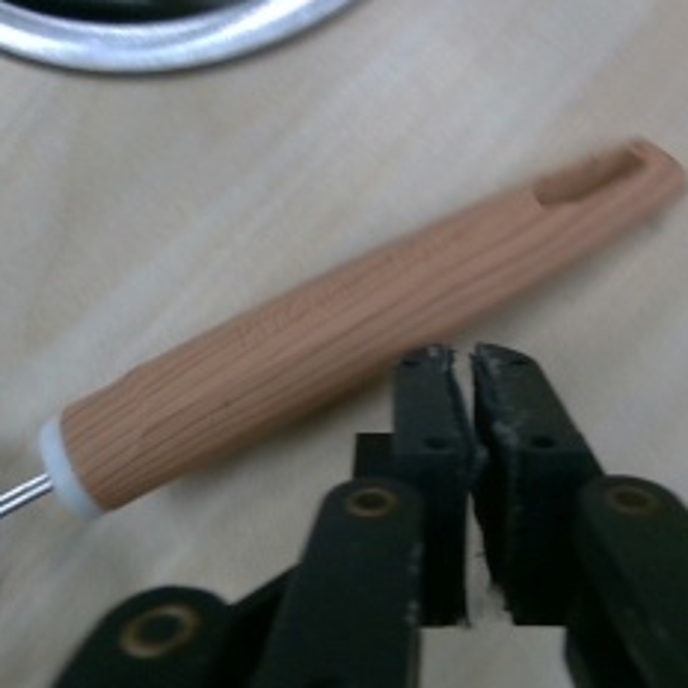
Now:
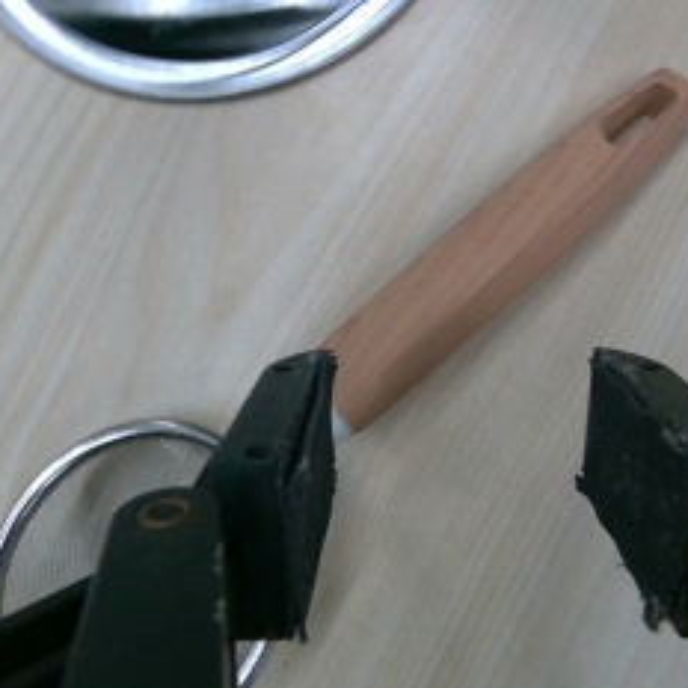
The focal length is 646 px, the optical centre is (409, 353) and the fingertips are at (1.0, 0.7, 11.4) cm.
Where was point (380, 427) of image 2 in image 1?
[180, 493]
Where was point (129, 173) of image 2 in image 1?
out of view
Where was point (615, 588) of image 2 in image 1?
out of view
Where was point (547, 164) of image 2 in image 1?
[456, 219]
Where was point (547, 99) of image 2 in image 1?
[500, 155]
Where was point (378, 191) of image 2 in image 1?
[264, 227]
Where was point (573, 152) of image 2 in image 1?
[490, 208]
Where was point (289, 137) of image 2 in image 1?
[168, 139]
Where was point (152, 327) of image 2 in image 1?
out of view
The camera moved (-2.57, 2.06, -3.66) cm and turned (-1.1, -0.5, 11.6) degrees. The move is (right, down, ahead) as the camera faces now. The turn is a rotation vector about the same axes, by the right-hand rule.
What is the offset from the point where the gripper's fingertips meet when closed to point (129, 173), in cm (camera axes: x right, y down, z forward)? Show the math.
Same point in image 1: out of view, so can't triangulate
Estimated depth ≈ 17.1 cm
Right of the camera = (x - centre x) · depth / focal length = (129 - 409) · 17.1 / 646 = -7.4 cm
Down from the camera = (y - centre y) · depth / focal length = (173 - 353) · 17.1 / 646 = -4.8 cm
From the fingertips = (right, down, depth) - fingertips = (-7.4, -4.8, 17.1) - (1.0, 0.7, 11.4) = (-8.4, -5.5, 5.7) cm
Between the fingers? no
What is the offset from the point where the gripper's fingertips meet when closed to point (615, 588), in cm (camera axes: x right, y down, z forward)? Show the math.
Same point in image 1: out of view, so can't triangulate
Estimated depth ≈ 16.5 cm
Right of the camera = (x - centre x) · depth / focal length = (615 - 409) · 16.5 / 646 = 5.3 cm
Down from the camera = (y - centre y) · depth / focal length = (588 - 353) · 16.5 / 646 = 6.0 cm
From the fingertips = (right, down, depth) - fingertips = (5.3, 6.0, 16.5) - (1.0, 0.7, 11.4) = (4.3, 5.3, 5.1) cm
Between the fingers? no
